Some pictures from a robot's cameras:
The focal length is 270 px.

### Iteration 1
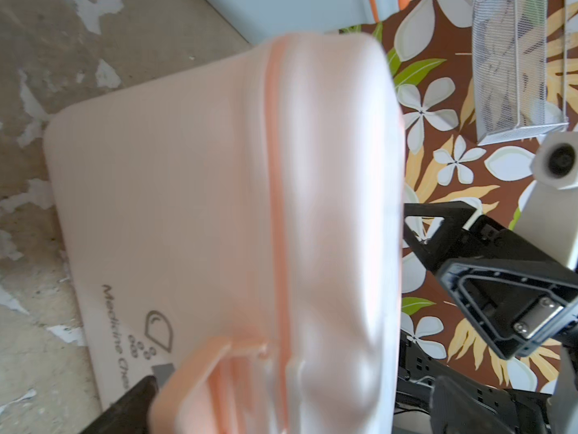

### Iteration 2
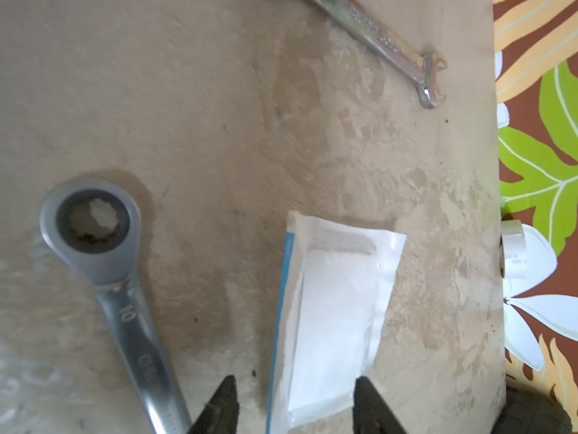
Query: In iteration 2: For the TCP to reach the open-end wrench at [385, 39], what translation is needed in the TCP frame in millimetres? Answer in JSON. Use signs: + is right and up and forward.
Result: {"right_mm": 47, "up_mm": 110, "forward_mm": 109}
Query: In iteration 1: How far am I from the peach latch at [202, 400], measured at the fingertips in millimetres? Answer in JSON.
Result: {"value_mm": 35}
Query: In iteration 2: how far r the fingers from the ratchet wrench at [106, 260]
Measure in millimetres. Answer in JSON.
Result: {"value_mm": 72}
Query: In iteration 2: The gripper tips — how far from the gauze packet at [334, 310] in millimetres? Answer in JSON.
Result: {"value_mm": 52}
